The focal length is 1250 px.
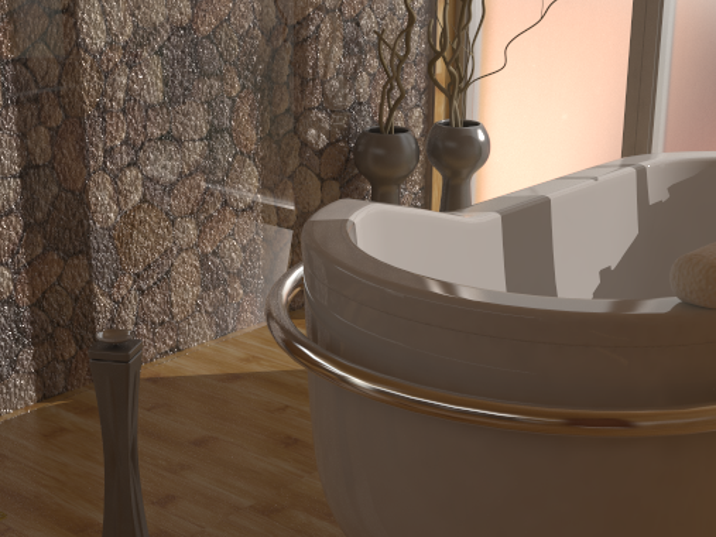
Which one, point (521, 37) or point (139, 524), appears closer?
point (139, 524)

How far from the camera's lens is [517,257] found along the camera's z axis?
273 centimetres

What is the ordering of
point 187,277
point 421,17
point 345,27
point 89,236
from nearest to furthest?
1. point 89,236
2. point 187,277
3. point 345,27
4. point 421,17

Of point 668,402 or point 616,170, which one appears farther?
point 616,170

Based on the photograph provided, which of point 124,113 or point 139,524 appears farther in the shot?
point 124,113

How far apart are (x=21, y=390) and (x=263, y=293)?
0.86 m

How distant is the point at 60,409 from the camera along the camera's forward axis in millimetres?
3100

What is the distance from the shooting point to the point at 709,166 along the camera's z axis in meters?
3.20

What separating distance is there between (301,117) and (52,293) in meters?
0.97

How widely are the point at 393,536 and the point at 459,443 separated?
24cm

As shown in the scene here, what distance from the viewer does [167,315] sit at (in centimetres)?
339

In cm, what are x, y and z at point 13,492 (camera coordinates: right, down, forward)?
(-74, 48, 267)

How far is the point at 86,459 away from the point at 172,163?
0.86 meters

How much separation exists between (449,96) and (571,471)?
220 cm

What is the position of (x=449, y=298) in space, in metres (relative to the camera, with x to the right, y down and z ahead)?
(0.13, 0.04, 1.79)

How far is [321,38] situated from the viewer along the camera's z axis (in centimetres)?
365

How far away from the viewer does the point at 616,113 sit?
12.8ft

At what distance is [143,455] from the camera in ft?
9.37

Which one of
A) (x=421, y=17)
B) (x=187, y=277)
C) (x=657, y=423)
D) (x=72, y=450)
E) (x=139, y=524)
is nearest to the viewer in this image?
(x=657, y=423)

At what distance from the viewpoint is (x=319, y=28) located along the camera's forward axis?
3.64m

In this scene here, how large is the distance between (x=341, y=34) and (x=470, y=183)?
84 cm

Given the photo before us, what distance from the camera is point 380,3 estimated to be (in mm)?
3829

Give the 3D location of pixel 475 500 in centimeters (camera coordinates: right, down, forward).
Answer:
(17, 35, 186)
